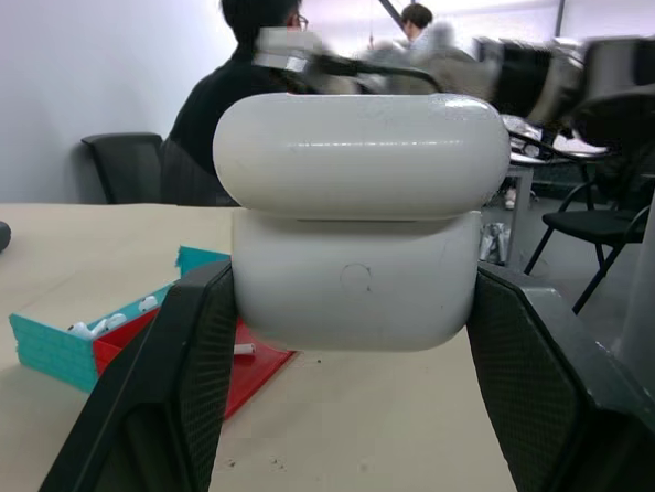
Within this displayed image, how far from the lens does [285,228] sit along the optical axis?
0.084 m

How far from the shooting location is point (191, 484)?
6.7 centimetres

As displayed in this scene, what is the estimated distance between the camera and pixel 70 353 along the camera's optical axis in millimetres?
245

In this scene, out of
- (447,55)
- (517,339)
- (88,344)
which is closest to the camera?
(517,339)

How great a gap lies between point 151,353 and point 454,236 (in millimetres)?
56

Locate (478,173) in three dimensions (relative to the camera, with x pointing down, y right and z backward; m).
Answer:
(-0.012, 0.026, -0.074)

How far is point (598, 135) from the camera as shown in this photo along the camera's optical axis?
0.339 metres

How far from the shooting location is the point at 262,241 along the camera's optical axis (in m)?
0.084

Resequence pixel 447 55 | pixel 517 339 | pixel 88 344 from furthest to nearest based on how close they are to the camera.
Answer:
pixel 447 55 → pixel 88 344 → pixel 517 339

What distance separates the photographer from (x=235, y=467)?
0.205 m

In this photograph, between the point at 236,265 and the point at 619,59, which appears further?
the point at 619,59

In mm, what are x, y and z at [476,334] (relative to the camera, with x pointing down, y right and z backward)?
(18, 31, -90)

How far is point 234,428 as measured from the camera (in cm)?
23.1

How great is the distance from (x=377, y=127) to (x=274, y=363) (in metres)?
0.236

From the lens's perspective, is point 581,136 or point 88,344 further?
point 581,136

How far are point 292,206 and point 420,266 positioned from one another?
2.6 cm

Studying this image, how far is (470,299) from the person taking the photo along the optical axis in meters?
0.086

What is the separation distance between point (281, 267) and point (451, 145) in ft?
0.125

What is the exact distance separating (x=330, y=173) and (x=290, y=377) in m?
0.227

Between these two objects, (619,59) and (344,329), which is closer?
(344,329)

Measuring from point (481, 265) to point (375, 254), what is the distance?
1.12 inches

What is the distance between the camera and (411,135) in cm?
7.4

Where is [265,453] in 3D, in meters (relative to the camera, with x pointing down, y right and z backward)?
(0.104, -0.031, -0.215)
